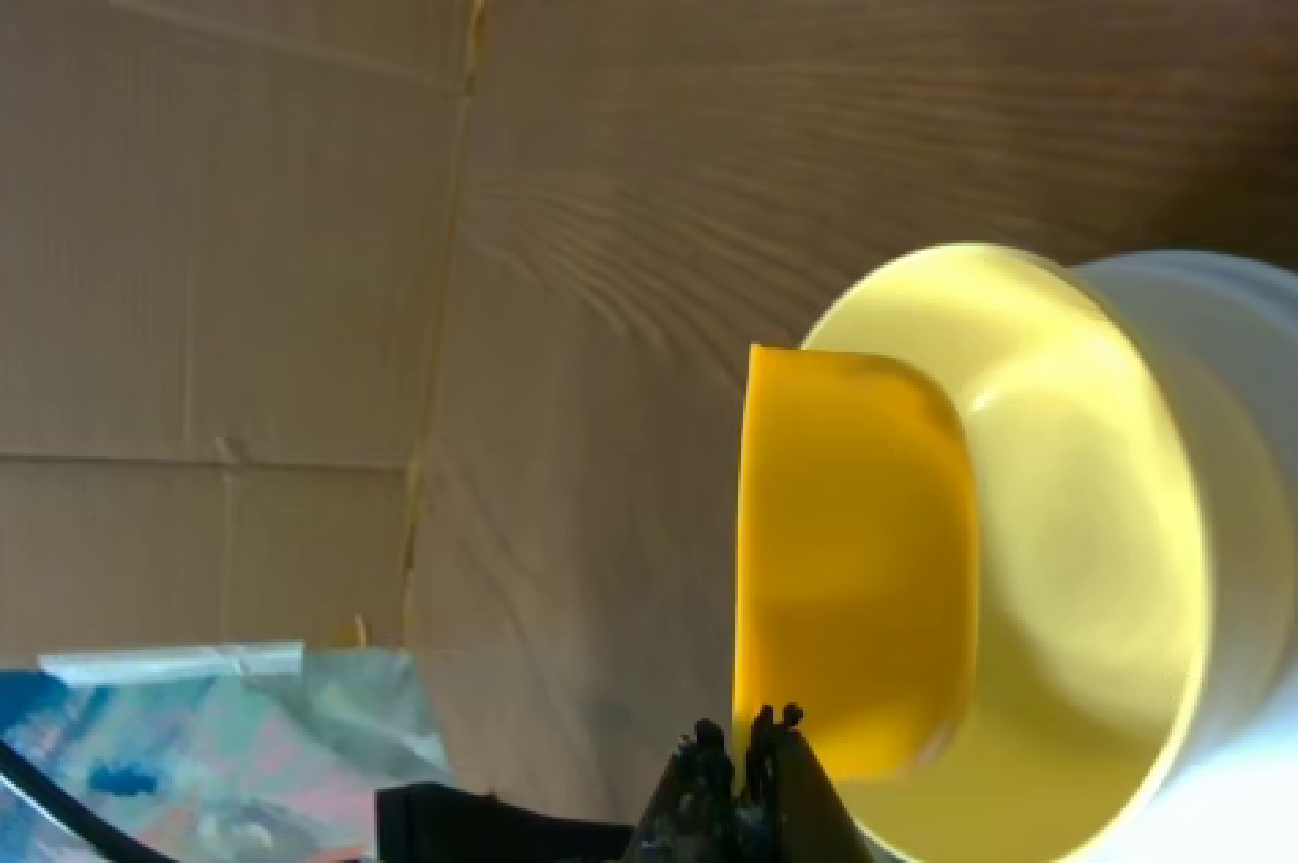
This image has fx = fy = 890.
Edge to edge, how wide is the yellow scoop near [859, 492]? [centimeters] -> 3.0 centimetres
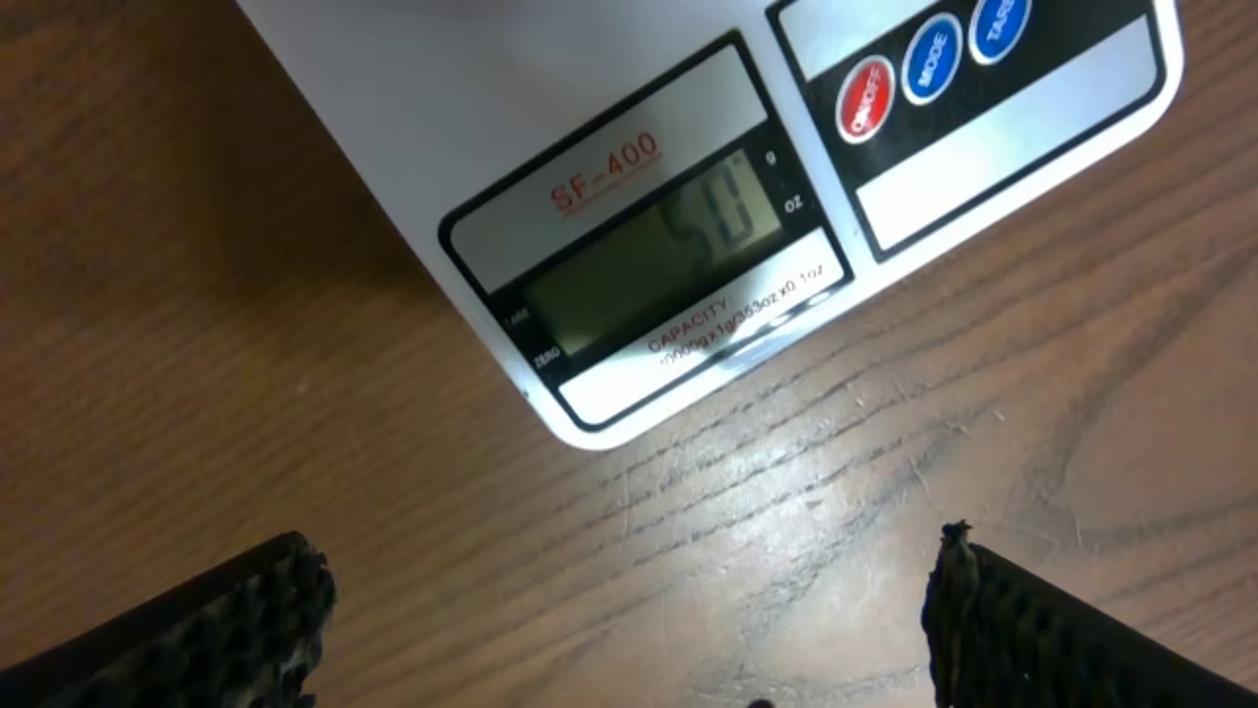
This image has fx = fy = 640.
Edge to edge, how wide is the display near [675, 252]? [centimeters] -> 1.9 centimetres
